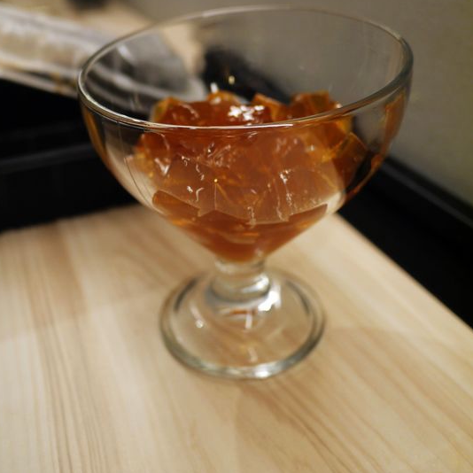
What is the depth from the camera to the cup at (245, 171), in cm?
19.3
